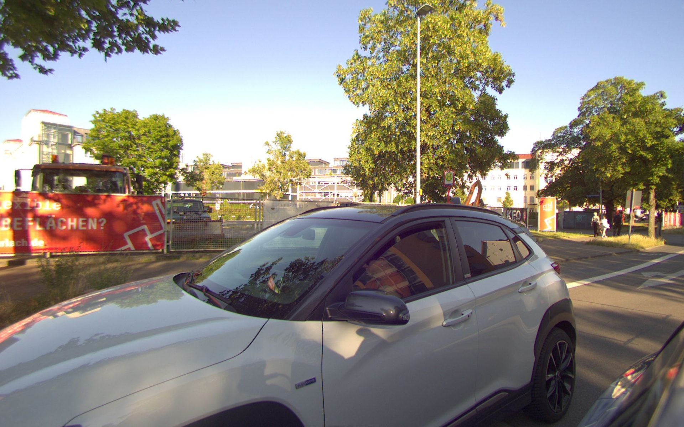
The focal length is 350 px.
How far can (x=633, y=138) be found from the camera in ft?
66.3

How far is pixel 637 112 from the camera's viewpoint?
2217 cm

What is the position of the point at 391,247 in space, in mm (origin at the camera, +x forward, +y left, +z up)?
(3692, -561, -382)

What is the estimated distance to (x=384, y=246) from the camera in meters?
3.70

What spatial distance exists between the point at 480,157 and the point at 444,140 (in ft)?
11.6

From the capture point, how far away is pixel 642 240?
19.5m

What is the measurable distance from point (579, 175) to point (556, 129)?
554cm

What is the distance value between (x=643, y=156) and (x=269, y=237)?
29.3 meters

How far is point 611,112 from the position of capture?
2057 cm

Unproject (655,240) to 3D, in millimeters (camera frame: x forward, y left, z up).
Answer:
(19626, -17652, -1647)

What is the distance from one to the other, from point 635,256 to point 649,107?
450 inches

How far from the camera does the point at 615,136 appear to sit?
21245mm

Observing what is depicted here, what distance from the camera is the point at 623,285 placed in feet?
25.6

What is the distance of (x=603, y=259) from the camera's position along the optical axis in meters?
12.7

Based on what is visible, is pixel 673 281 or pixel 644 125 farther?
pixel 644 125

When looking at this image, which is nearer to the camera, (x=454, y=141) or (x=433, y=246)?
(x=433, y=246)

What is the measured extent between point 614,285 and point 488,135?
9.64 meters

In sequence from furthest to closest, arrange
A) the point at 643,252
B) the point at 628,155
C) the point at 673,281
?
the point at 628,155 > the point at 643,252 > the point at 673,281

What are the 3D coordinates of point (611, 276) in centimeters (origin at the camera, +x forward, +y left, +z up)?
(908, -703, -165)

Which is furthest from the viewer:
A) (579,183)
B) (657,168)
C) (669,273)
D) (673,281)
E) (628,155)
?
(579,183)

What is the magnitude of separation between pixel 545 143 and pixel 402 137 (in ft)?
100

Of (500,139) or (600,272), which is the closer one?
(600,272)

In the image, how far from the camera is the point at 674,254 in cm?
1468
